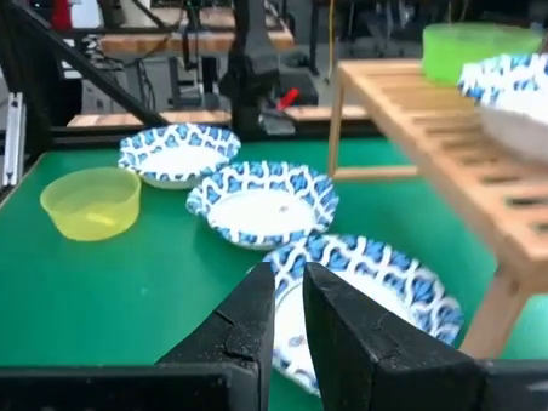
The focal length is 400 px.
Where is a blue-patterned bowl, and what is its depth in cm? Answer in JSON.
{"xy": [267, 201], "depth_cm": 54.2}
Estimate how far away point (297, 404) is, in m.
0.31
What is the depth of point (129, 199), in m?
0.49
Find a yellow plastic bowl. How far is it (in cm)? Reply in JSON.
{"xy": [89, 201], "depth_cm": 53.9}
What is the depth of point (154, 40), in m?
1.78
